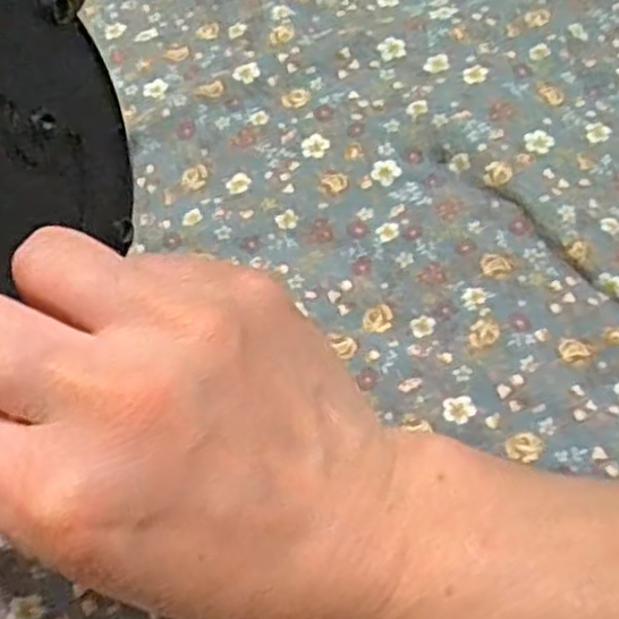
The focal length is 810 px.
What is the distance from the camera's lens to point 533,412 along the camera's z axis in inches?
11.97

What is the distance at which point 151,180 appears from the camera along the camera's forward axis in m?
0.376

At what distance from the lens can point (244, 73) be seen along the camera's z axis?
0.373 m

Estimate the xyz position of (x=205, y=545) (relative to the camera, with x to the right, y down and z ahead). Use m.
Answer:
(-0.022, 0.049, 0.176)

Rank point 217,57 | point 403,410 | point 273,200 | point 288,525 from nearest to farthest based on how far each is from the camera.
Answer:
point 288,525, point 403,410, point 273,200, point 217,57

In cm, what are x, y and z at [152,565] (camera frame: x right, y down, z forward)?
(-3.2, 5.2, 17.1)

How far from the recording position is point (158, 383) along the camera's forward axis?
17.1cm

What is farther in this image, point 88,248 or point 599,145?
point 599,145

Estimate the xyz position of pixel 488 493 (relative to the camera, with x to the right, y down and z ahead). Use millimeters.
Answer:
(44, 45, 202)

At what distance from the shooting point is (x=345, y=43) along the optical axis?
14.56 inches

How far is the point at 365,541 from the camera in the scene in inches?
7.53

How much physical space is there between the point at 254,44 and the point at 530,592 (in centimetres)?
29.0

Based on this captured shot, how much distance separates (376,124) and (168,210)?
10.2 cm

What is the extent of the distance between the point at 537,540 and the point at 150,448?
0.311 feet

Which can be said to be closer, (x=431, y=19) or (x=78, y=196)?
(x=78, y=196)

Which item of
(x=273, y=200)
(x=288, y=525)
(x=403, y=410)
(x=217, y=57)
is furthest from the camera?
(x=217, y=57)

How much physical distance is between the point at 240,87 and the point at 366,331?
133mm

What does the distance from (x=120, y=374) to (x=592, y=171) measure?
0.784 feet

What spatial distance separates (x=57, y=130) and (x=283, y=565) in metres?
0.206

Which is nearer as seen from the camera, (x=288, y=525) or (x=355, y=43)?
(x=288, y=525)

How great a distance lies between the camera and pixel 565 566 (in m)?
0.193

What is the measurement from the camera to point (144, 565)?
6.72 inches

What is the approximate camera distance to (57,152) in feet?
1.049
